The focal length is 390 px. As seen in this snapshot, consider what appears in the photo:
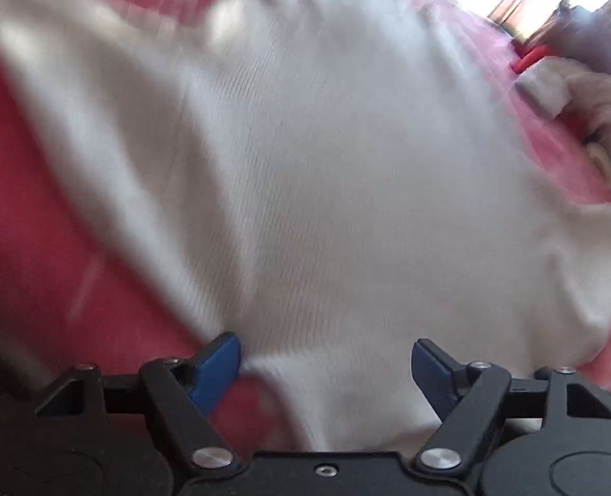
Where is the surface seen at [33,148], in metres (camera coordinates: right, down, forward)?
(-0.144, -0.053, 0.161)

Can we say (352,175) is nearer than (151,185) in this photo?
No

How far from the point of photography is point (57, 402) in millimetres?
74

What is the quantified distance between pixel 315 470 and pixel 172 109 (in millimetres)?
199

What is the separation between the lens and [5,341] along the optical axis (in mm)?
112

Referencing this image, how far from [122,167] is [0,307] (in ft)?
0.298

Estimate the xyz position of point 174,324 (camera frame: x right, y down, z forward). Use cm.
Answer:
(-5.3, 3.0, 14.6)

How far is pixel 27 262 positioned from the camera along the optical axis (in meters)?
0.130

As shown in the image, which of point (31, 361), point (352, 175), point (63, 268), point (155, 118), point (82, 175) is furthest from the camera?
point (352, 175)

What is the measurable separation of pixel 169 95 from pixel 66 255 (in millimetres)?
113

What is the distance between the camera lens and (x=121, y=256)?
153mm

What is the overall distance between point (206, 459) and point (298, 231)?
144 millimetres

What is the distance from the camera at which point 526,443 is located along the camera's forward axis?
5.8cm

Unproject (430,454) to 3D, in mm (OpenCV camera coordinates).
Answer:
(22, 37, 60)

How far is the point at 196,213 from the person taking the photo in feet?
0.588

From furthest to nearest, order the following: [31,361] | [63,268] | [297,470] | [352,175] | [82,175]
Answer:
[352,175] → [82,175] → [63,268] → [31,361] → [297,470]

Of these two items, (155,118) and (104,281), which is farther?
(155,118)

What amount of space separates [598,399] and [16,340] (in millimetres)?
187

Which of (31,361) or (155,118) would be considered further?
(155,118)

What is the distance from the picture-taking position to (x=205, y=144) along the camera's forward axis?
196 mm

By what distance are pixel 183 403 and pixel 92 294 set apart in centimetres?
8.6

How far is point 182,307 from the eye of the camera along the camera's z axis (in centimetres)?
15.2

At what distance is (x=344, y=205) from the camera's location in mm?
210
